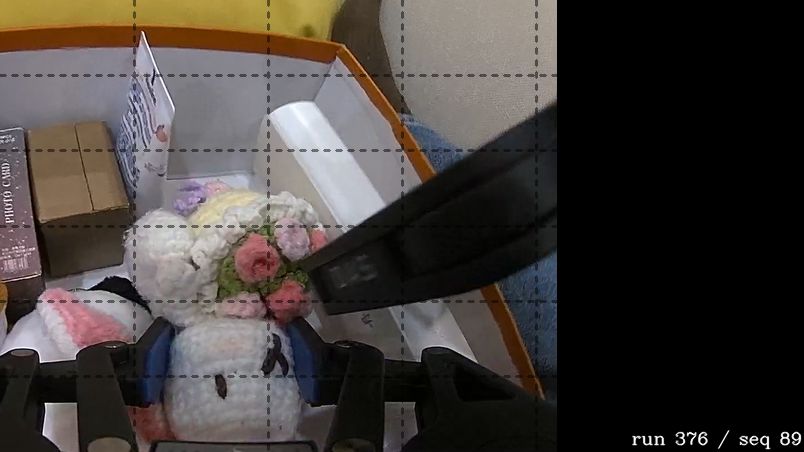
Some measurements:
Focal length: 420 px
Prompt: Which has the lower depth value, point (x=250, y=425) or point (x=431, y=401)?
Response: point (x=431, y=401)

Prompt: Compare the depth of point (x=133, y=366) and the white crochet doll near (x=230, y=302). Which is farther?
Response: white crochet doll near (x=230, y=302)

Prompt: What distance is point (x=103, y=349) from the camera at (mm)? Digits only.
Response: 94

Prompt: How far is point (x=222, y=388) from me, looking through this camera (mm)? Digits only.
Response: 115

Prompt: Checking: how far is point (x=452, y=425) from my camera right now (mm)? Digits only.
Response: 64

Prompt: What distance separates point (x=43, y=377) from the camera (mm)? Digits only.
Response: 81

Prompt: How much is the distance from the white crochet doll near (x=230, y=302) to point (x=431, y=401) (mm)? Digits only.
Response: 69

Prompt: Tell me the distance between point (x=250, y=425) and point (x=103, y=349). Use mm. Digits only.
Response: 50

